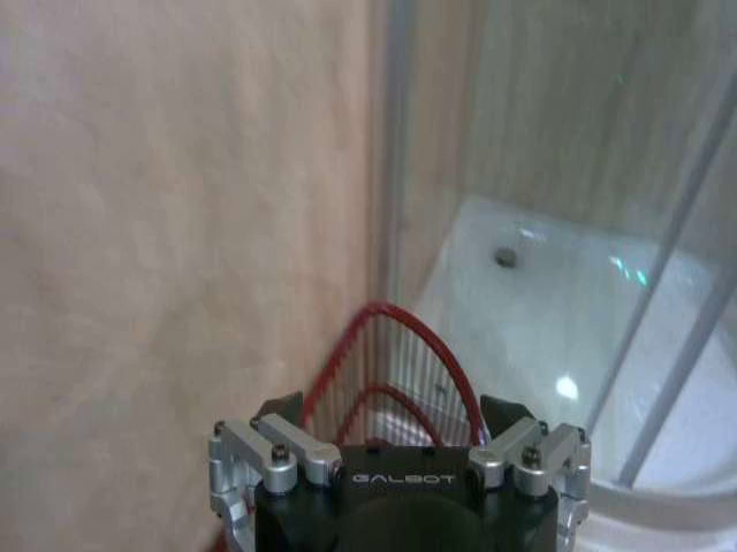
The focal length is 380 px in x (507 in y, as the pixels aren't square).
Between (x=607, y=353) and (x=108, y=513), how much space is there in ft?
1.931

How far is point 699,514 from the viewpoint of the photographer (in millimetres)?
681

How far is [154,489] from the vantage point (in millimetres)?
311

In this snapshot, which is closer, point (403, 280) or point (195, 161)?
point (195, 161)

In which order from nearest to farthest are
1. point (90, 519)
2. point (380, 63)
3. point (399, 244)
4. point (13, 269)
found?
1. point (13, 269)
2. point (90, 519)
3. point (380, 63)
4. point (399, 244)

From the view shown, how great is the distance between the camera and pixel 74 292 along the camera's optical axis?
0.219m

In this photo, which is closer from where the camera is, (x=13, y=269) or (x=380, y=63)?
(x=13, y=269)

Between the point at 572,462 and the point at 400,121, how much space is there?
1.381ft

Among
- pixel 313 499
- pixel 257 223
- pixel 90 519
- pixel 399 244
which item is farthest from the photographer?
pixel 399 244

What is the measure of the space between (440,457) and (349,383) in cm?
50.9

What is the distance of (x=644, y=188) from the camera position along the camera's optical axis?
0.427 metres

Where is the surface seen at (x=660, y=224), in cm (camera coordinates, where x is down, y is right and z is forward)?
(-4.8, 33.4, 43.6)

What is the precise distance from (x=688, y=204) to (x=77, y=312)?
56.6 cm

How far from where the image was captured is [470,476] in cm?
12.1

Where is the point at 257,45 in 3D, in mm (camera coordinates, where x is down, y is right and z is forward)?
(-143, -96, 303)

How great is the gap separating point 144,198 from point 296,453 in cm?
19.1

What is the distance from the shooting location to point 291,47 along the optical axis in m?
0.341

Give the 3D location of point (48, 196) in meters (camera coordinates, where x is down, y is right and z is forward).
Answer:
(-0.033, -0.173, 0.197)

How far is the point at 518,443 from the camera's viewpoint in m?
0.131

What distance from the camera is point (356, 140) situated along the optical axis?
1.611ft

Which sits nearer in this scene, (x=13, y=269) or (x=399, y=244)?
(x=13, y=269)

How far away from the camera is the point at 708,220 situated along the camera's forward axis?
1.379 feet

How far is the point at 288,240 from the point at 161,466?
196mm
